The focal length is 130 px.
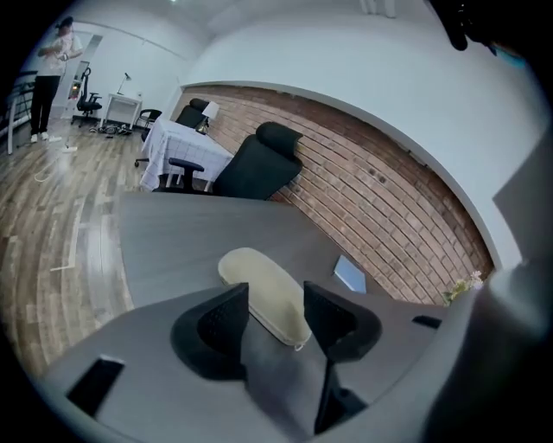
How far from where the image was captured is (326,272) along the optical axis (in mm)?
362

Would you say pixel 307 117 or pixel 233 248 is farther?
pixel 307 117

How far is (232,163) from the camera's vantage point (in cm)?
83.7

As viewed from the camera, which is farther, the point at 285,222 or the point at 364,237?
the point at 364,237

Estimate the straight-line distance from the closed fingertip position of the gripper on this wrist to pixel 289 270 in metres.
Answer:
0.181

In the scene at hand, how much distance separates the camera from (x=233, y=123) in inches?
41.49

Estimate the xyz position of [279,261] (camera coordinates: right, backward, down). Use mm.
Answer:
(8, -283, 93)

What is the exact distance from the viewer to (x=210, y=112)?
103.6 centimetres

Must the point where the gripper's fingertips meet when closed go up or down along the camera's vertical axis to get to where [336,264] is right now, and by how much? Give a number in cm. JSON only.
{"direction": "down", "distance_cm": 11.6}

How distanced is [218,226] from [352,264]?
0.574m

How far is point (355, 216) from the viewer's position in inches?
25.15

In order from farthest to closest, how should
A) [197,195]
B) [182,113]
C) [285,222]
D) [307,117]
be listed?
[182,113]
[307,117]
[285,222]
[197,195]

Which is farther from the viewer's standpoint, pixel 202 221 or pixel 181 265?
pixel 202 221

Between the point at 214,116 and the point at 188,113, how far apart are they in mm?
563

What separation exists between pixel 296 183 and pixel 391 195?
0.546m

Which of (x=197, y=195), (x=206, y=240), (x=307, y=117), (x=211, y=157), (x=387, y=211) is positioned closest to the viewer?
(x=206, y=240)

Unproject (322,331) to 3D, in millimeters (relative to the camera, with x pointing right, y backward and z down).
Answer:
(30, -65, 71)

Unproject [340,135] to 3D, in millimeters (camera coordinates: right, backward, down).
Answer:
(382, -640, -500)

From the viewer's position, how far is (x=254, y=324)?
145mm

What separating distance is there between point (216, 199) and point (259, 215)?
0.140m

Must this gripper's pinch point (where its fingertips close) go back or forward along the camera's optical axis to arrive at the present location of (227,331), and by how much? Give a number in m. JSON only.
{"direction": "back", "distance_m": 0.052}

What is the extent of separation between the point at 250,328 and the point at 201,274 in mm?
98

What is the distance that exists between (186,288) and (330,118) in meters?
1.001

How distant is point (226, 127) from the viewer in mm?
1104

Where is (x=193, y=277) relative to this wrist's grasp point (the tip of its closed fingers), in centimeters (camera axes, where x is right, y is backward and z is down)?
(-11.9, -3.9, 2.3)

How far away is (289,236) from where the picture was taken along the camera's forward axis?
1.362 feet

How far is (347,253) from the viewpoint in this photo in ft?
2.176
